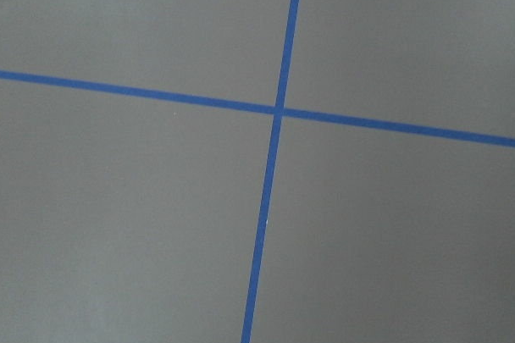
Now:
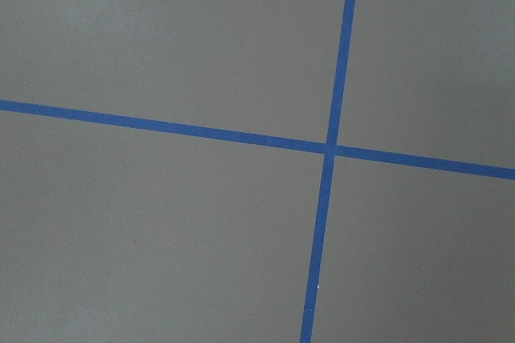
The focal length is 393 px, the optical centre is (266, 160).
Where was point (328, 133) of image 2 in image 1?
[277, 98]
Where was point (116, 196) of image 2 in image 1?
[110, 147]
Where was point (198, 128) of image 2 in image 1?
[174, 94]
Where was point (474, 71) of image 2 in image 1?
[397, 47]
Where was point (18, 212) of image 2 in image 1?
[35, 160]
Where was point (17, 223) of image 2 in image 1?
[34, 168]
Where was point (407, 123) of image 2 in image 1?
[341, 90]
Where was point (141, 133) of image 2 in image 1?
[129, 98]
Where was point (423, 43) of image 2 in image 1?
[355, 24]
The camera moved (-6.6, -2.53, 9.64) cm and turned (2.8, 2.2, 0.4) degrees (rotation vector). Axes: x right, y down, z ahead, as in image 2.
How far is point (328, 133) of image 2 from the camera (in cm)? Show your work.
Same point in image 1: (277, 98)
Lens distortion: small
With the camera's turn undone = (277, 98) rotated by (-2.8, -2.2, -0.4) degrees = (262, 118)
Disparity in x = 262 - 328 = -66 px
Pixels from centre = 262 - 266 = -4 px
Depth = (focal length * move right - pixels from centre * move ahead) / disparity = (393 * (-6.6) - (-4) * 9.64) / (-66) = (-2593.8 - (-38.56)) / (-66) = -2555.24 / (-66) = 38.7 cm
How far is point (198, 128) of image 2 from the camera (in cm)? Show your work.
Same point in image 1: (174, 94)
Lens distortion: small
With the camera's turn undone = (174, 94) rotated by (-2.8, -2.2, -0.4) degrees = (158, 114)
Disparity in x = 158 - 198 = -40 px
Pixels from centre = 158 - 266 = -108 px
Depth = (focal length * move right - pixels from centre * move ahead) / disparity = (393 * (-6.6) - (-108) * 9.64) / (-40) = (-2593.8 - (-1041.12)) / (-40) = -1552.68 / (-40) = 38.8 cm
